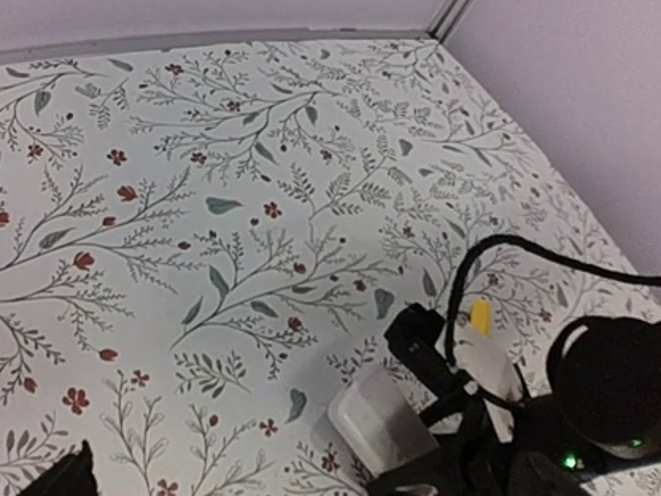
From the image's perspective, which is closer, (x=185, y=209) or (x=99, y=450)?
(x=99, y=450)

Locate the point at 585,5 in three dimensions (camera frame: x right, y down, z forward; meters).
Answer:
(0.393, -0.359, 0.706)

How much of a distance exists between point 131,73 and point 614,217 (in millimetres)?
709

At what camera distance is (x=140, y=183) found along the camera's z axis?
1.395ft

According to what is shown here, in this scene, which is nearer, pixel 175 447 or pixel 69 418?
pixel 69 418

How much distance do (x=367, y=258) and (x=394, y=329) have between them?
181 mm

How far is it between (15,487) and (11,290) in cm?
13.4

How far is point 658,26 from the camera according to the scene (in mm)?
634

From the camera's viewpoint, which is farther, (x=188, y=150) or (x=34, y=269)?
(x=188, y=150)

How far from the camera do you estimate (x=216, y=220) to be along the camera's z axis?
1.437ft

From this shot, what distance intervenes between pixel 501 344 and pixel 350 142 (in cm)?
26.2

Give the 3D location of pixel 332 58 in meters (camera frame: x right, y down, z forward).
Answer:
(0.004, -0.243, 0.666)

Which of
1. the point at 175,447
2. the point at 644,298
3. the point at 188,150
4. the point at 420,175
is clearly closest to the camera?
the point at 175,447

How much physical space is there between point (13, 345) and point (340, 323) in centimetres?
24.7

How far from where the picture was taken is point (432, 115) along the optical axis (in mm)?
688

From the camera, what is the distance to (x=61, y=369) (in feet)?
1.03

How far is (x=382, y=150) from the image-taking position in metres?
0.59

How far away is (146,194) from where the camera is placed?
16.60 inches

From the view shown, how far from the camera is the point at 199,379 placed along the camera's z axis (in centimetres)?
35.4

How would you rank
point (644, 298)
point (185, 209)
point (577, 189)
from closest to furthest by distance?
point (185, 209)
point (644, 298)
point (577, 189)

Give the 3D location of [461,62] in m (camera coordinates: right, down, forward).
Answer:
(0.234, -0.323, 0.902)

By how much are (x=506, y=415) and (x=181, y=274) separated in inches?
9.74

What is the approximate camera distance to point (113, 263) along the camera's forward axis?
0.37 m
